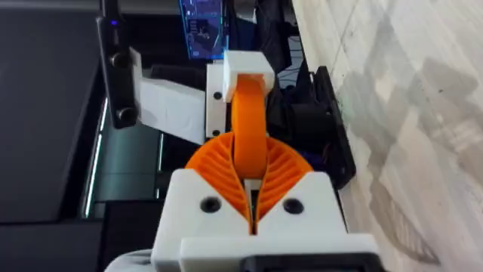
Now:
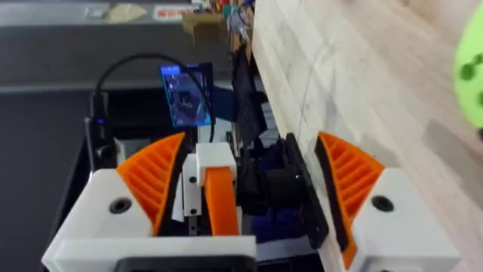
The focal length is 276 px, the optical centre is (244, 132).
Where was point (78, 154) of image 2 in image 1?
[93, 79]
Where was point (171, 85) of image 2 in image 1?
[189, 12]
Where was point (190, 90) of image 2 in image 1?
[209, 18]
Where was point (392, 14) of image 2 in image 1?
out of view
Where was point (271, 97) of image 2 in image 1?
[302, 26]
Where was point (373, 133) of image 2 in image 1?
[444, 61]
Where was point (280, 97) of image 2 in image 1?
[315, 24]
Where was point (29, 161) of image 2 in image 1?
[46, 82]
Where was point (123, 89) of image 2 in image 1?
[137, 14]
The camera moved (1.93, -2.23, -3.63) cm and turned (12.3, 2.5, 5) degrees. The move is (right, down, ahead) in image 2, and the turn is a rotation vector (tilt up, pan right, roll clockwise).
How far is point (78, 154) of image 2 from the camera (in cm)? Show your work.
Same point in image 1: (93, 79)
Lens distortion: small
Corrected for the turn = (93, 79) rotated by (-12.3, -2.5, -5) degrees = (78, 152)
Disparity in y = 152 - 154 = -2 px, too small to triangulate
Estimated depth: about 278.3 cm
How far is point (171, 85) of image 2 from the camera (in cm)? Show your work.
Same point in image 1: (189, 12)
Lens distortion: small
Corrected for the turn = (189, 12) rotated by (-12.3, -2.5, -5) degrees = (173, 82)
Disparity in y = 82 - 85 = -3 px, too small to triangulate
Estimated depth: about 209.9 cm
